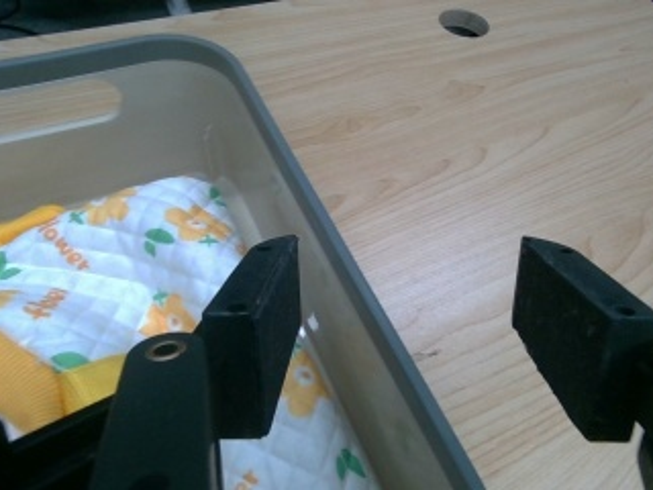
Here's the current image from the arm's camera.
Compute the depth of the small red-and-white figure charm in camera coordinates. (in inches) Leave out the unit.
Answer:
small red-and-white figure charm not found
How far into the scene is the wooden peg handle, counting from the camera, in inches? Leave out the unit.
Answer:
no wooden peg handle in view
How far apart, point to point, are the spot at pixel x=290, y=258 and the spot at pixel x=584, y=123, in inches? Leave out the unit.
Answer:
13.4
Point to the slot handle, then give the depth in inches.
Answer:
x=25, y=113, 8.7 inches
